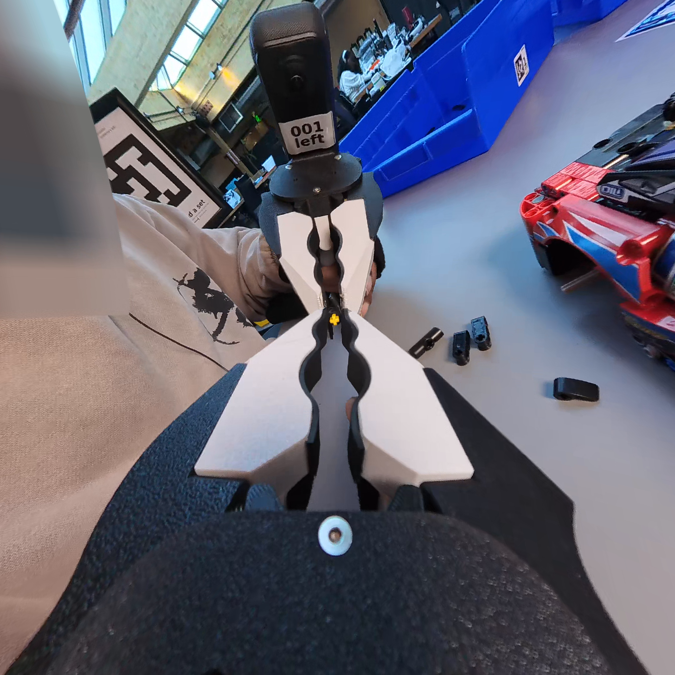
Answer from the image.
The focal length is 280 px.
between point (x=350, y=374) and point (x=573, y=340) which is further from camera
Answer: point (x=573, y=340)
quick q: point (x=587, y=199) farther from cam than point (x=287, y=66)? Write 1 for yes and 0 for no.
Answer: 0
Based on this photo, what's the distance between point (x=573, y=340) and point (x=602, y=306)?
Answer: 2.4 cm
From where this photo was taken, how far away is point (x=383, y=385)?
Answer: 8.7 cm
